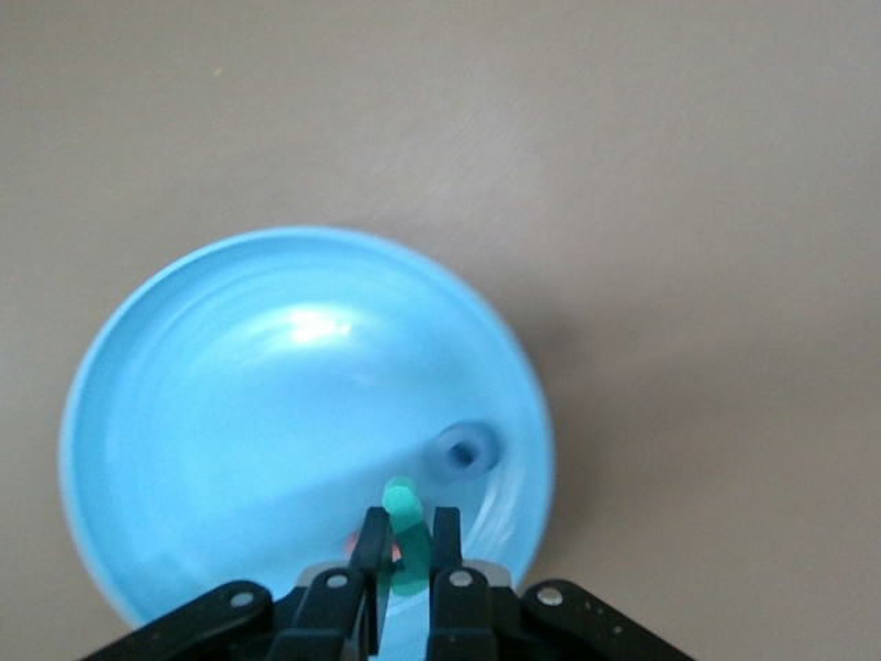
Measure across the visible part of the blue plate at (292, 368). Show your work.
Physical span ≈ 19.3 cm
Edge pixels: (60, 443), (540, 389)
Span in pixels = √((540 − 60)² + (443 − 389)²) = 483 px
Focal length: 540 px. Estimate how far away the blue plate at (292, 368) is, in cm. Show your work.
Distance = focal length × physical span ÷ span in pixels = 540 × 19.3 ÷ 483 = 21.6 cm
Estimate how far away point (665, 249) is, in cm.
23.3
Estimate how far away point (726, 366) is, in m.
0.239
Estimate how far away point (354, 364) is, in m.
0.229
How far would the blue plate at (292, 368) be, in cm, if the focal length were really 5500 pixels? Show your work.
Distance = focal length × physical span ÷ span in pixels = 5500 × 19.3 ÷ 483 = 219.8 cm
